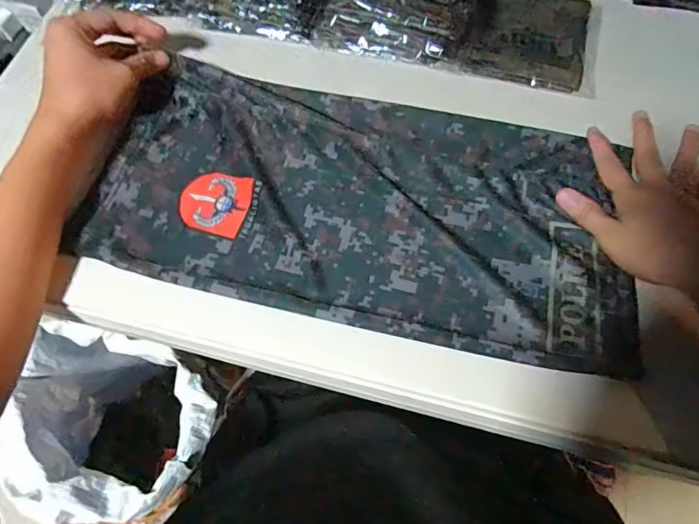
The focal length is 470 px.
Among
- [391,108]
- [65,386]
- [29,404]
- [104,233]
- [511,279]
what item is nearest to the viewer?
[511,279]

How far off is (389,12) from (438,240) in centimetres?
22.1

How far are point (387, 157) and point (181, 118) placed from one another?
0.674ft

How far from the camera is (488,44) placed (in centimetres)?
47.0

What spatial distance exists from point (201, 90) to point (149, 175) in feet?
0.332

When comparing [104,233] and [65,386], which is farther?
[65,386]

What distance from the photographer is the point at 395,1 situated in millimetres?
426

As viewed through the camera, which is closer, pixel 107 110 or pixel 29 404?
pixel 107 110

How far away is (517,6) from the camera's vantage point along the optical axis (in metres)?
0.483

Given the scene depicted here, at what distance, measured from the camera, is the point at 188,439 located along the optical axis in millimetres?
620

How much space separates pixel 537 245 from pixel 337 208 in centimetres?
17.4

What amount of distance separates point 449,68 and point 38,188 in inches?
15.18

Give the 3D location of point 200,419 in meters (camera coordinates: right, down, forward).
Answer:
(-0.200, 0.212, 0.637)

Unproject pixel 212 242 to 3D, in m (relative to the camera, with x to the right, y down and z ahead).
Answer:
(-0.118, -0.017, 0.411)

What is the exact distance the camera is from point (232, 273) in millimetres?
392

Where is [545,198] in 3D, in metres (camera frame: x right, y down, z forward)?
(0.174, -0.056, 0.406)

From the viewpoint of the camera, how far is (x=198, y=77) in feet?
1.546

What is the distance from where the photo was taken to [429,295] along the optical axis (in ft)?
1.233

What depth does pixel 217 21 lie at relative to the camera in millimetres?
498

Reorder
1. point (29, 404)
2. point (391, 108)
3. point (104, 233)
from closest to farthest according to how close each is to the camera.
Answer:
point (104, 233) < point (391, 108) < point (29, 404)

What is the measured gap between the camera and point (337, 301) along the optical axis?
14.82 inches

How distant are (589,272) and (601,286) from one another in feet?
0.049

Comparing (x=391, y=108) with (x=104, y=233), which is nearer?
(x=104, y=233)
